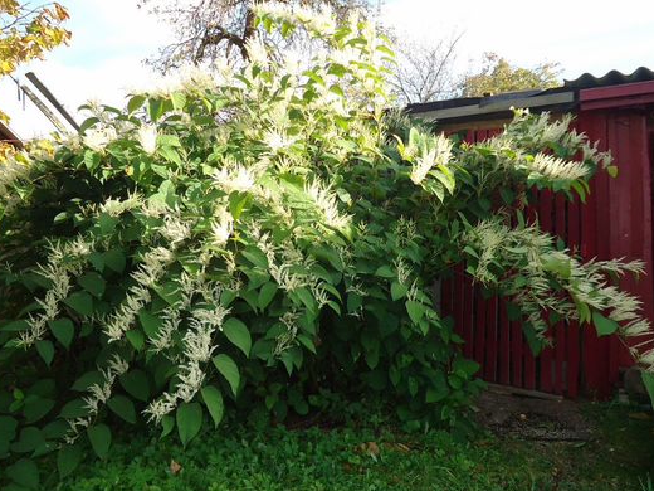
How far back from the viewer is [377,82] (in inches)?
146

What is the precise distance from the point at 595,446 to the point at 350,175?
2.30 metres

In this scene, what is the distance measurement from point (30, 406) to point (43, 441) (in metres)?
0.24

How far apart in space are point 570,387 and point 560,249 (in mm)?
1514

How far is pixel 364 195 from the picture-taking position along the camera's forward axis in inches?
144

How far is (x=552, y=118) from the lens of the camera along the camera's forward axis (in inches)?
211

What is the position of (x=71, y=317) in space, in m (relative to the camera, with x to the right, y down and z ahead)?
(-1.37, 0.39, 3.23)

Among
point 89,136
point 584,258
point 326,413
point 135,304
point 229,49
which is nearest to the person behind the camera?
point 135,304

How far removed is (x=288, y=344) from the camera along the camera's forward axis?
111 inches

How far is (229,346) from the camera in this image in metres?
3.04

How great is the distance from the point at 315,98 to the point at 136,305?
1.61 metres

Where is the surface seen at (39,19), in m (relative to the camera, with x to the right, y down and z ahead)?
(-2.47, -1.94, 5.16)

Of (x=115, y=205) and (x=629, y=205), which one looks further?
(x=629, y=205)

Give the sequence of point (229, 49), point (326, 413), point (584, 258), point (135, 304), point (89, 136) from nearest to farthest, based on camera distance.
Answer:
point (135, 304)
point (89, 136)
point (326, 413)
point (584, 258)
point (229, 49)

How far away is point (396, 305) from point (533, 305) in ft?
2.78

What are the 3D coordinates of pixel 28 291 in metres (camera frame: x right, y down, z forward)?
(-1.94, 0.30, 3.93)

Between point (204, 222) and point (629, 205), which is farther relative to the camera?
point (629, 205)

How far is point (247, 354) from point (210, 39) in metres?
13.0

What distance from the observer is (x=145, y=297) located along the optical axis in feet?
8.80

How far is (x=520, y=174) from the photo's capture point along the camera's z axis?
3.74m

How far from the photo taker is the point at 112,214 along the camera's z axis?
2950 millimetres

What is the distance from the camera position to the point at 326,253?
283cm

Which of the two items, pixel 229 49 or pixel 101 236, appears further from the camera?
pixel 229 49
